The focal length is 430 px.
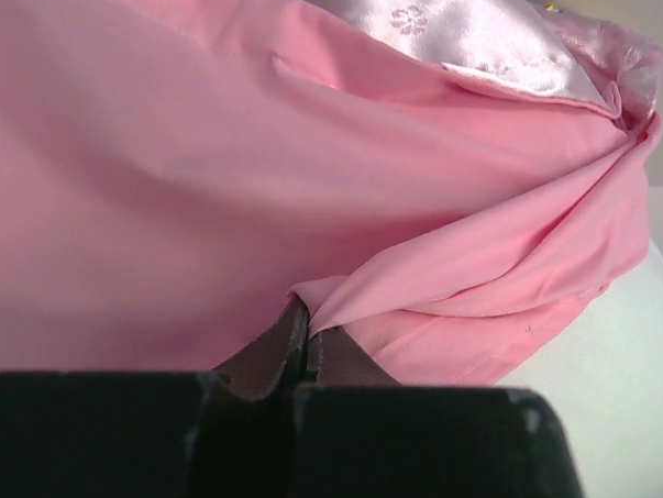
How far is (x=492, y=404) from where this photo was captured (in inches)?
1.29

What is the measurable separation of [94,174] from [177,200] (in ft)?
0.128

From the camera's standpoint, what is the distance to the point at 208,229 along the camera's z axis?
188 millimetres

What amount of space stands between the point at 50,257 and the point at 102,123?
0.062 metres

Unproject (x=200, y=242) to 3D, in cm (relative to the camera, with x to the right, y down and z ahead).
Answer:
(-5.7, -0.3, 18.8)

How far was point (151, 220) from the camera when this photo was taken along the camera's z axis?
0.612 ft

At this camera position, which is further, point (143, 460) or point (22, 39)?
point (22, 39)

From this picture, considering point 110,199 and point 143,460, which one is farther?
point 110,199

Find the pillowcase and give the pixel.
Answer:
(398, 279)

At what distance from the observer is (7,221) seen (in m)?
0.177

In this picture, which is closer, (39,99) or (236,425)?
(236,425)

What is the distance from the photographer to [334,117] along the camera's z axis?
0.201 metres

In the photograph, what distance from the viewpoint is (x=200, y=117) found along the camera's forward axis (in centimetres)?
19.5

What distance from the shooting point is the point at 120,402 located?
0.107 feet

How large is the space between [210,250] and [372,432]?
168mm

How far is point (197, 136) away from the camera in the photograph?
0.629 feet

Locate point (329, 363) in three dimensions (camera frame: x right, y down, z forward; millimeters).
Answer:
(0, 23, 85)

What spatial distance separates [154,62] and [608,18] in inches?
22.02
